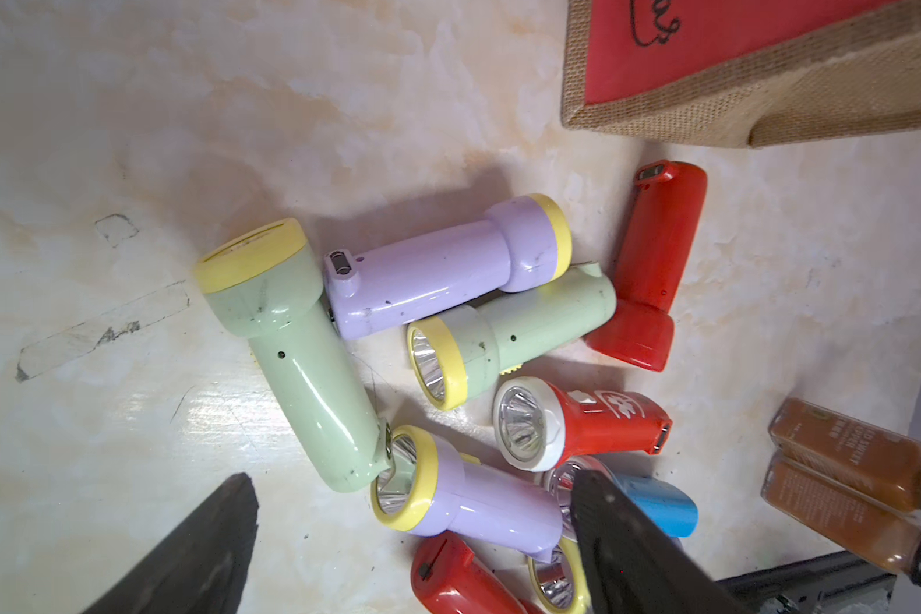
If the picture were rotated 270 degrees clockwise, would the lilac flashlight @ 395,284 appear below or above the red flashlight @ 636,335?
below
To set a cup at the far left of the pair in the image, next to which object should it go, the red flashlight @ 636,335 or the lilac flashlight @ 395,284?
the lilac flashlight
